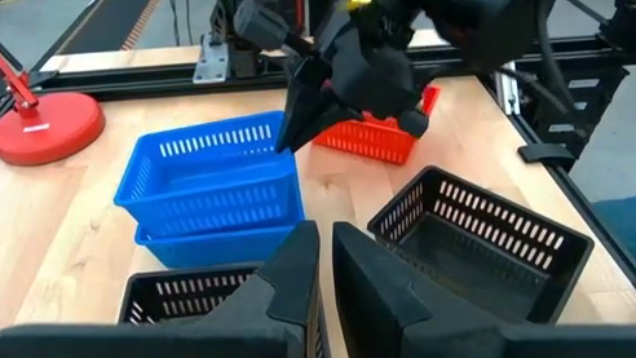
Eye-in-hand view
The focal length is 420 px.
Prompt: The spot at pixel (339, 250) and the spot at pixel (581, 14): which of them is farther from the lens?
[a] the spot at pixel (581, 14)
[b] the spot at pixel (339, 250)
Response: a

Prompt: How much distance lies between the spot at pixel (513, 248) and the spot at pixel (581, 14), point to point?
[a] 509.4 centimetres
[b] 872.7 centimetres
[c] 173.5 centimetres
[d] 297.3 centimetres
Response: d

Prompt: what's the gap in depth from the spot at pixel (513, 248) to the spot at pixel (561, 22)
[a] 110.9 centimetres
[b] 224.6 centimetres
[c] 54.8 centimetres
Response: b

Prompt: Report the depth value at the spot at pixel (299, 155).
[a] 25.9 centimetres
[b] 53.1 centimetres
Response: b

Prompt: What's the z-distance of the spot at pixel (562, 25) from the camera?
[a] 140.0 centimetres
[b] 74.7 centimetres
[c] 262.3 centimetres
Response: c

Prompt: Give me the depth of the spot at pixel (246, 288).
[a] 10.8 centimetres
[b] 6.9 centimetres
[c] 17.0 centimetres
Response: b

